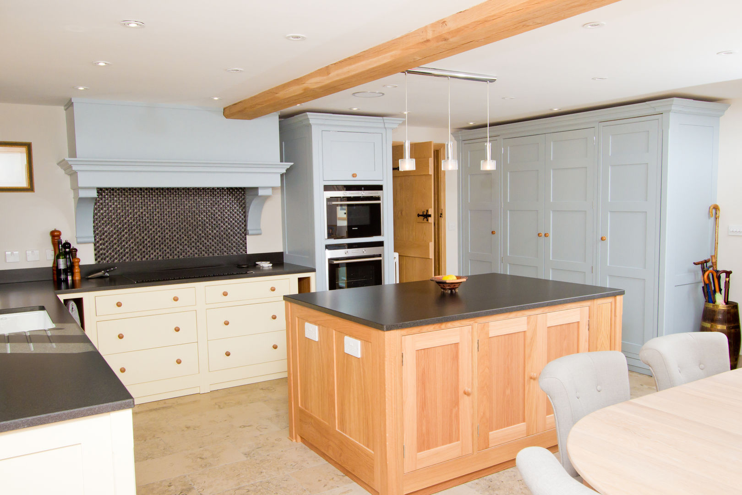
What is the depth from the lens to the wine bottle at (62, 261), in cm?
424.6
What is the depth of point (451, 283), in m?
3.221
